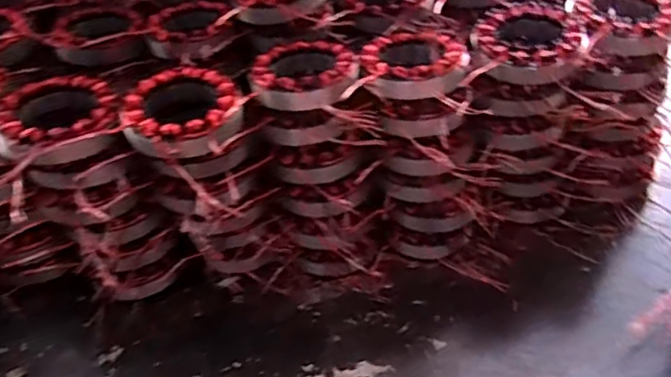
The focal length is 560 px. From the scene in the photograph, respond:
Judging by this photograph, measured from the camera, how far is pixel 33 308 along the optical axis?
0.59 metres

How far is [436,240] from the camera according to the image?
509 millimetres

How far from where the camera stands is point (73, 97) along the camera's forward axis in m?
0.46

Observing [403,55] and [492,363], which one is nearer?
[492,363]

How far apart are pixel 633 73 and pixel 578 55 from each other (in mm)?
67

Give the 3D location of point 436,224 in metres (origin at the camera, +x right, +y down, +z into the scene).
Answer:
(0.089, 0.032, 0.499)

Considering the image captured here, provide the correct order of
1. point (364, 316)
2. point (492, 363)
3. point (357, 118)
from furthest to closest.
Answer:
point (364, 316)
point (492, 363)
point (357, 118)

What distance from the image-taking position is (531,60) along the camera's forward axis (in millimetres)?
432

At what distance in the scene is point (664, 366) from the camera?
42.7cm

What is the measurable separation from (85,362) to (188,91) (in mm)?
240

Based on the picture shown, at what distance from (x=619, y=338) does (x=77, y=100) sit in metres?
0.48

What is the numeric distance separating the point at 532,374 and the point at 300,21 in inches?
13.62

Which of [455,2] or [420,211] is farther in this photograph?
[455,2]

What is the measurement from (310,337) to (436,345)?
10.4 centimetres

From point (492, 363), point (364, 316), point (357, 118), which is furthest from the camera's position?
point (364, 316)

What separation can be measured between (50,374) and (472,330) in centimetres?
34.8

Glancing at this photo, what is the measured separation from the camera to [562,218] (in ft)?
1.75

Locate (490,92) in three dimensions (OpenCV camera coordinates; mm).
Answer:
(129, -80, 462)

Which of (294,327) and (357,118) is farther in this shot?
(294,327)

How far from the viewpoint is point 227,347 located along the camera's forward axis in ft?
1.56

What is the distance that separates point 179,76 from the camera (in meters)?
0.45

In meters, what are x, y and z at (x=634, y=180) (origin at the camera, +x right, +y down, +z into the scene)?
(0.292, -0.008, 0.544)

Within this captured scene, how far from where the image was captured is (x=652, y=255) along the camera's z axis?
0.51 m
